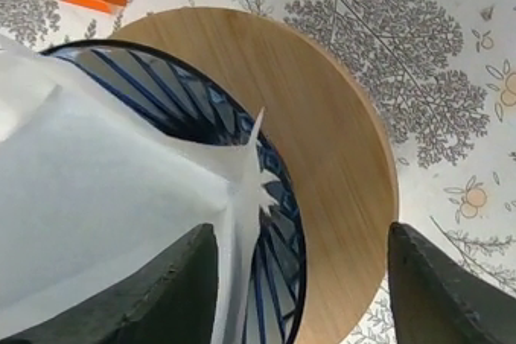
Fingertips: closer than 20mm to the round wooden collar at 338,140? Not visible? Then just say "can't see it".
no
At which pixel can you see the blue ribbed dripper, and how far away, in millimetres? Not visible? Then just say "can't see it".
270,232, 160mm
